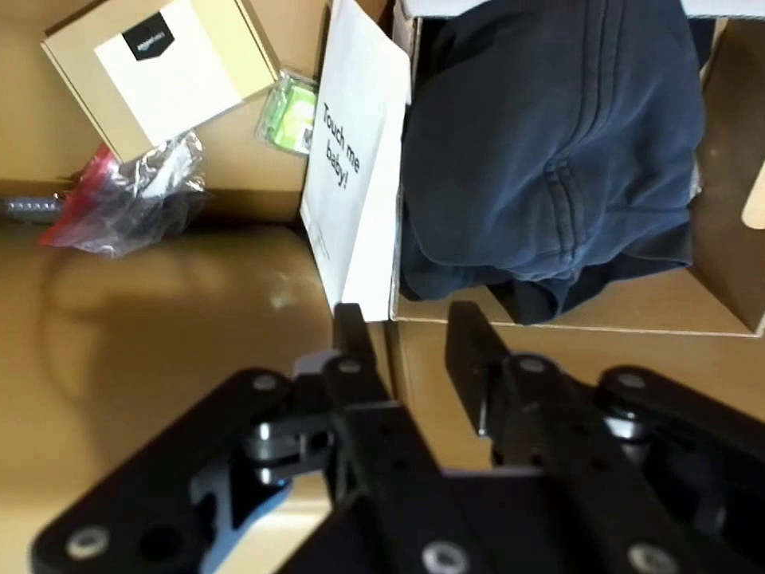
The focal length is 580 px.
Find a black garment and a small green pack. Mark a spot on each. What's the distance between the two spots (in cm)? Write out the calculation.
Black garment: pixel (549, 135), depth ≈ 45.5 cm
Small green pack: pixel (292, 115), depth ≈ 74.9 cm
Offset in the image plane ≈ 23.0 cm
Depth offset = 74.9 - 45.5 = 29.4 cm
Total distance = sqrt(offset in the image plane^2 + depth offset^2) = sqrt(23.0^2 + 29.4^2) = 37.3 cm
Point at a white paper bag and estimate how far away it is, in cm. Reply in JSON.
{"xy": [344, 151], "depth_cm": 63.5}
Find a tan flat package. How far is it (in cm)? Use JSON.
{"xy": [165, 71], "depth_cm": 69.9}
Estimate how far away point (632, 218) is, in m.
0.511
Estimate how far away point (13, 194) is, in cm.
85.2
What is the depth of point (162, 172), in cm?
78.1
